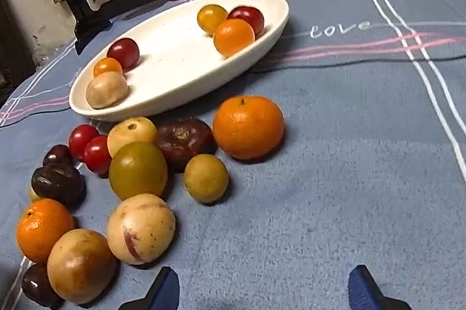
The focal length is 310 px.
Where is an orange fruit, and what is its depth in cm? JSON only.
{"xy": [248, 124], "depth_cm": 17.8}
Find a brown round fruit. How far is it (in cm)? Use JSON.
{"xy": [80, 267], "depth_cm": 14.4}
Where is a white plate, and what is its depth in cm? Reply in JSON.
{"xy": [180, 64], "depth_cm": 30.9}
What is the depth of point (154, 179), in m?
0.179
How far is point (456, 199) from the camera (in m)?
0.143
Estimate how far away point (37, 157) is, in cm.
28.5
